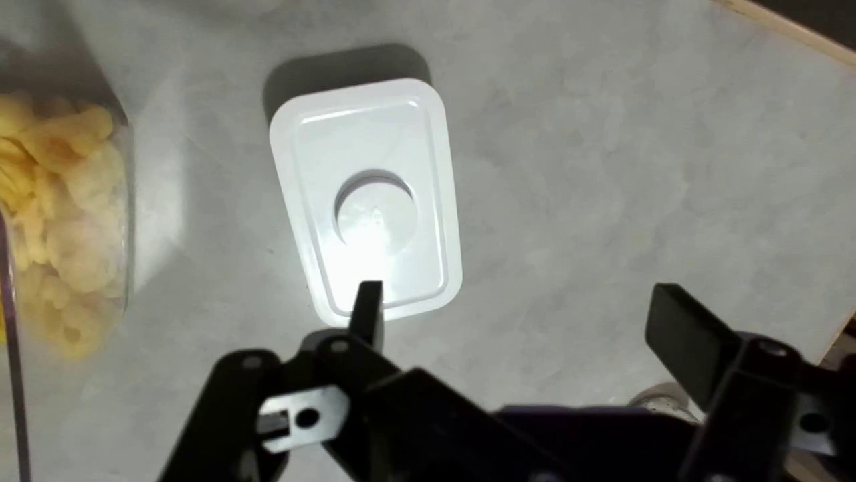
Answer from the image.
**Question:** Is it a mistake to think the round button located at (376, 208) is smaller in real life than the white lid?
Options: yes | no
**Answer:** no

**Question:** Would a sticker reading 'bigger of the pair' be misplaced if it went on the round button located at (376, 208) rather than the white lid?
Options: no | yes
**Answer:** yes

